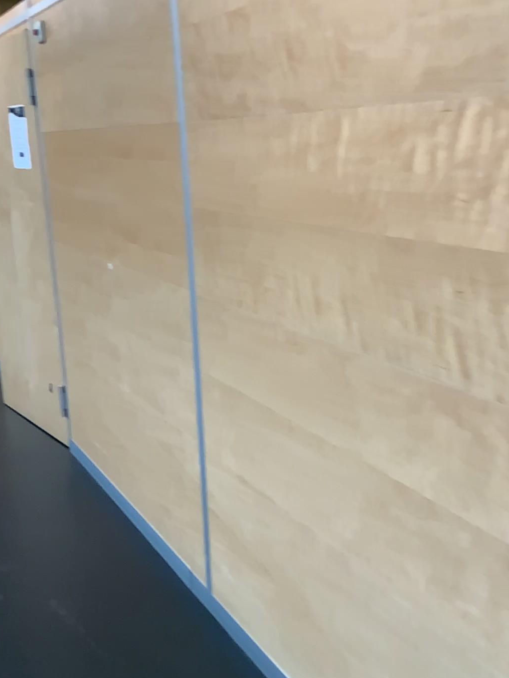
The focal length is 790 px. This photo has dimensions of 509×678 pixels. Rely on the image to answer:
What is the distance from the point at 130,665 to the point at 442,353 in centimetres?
151

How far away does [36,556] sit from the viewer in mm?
3015

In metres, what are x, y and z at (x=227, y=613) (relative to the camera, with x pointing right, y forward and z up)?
(-0.08, 2.52, -0.85)

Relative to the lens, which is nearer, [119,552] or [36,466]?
[119,552]

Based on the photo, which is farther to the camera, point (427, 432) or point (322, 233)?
point (322, 233)

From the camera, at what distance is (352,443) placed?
1.73 meters

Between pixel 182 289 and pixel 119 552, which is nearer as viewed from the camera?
pixel 182 289

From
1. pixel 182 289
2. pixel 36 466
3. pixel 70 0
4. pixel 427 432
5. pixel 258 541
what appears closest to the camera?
pixel 427 432

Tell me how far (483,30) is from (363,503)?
100 centimetres

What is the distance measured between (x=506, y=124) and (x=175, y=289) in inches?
58.4

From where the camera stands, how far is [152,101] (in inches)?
97.2

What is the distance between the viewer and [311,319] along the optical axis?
5.92ft

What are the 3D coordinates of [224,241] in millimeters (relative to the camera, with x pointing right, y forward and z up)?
(-82, 2156, 267)

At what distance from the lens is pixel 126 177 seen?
2771 millimetres

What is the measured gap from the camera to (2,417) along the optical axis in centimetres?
454

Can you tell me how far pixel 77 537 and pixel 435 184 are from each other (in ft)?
7.51

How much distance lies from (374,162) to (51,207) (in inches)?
96.5

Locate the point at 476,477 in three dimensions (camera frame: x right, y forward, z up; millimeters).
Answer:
(389, 1390, -244)

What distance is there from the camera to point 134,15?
8.26 feet

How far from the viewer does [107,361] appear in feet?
10.8

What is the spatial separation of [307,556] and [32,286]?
8.51 ft

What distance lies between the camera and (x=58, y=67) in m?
3.29

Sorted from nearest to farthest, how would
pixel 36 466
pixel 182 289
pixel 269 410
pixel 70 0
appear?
pixel 269 410
pixel 182 289
pixel 70 0
pixel 36 466
